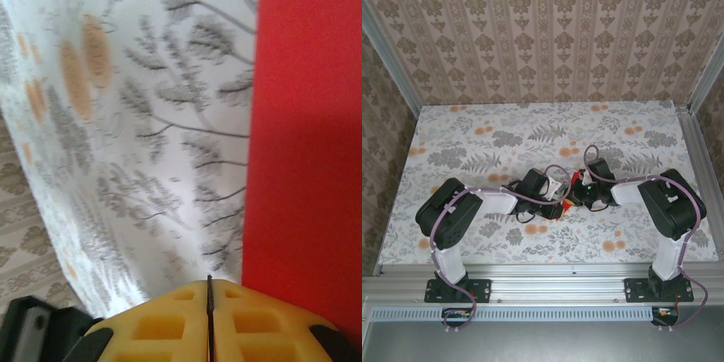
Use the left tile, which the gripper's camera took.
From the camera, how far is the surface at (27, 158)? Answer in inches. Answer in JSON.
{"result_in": 19.1}
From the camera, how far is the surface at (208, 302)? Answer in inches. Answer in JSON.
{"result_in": 3.0}
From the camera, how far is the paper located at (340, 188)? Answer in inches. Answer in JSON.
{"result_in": 2.1}
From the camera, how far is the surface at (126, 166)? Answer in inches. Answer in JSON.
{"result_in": 5.7}
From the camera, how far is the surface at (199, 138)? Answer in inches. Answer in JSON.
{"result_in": 3.5}
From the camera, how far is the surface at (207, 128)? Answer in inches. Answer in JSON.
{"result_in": 3.3}
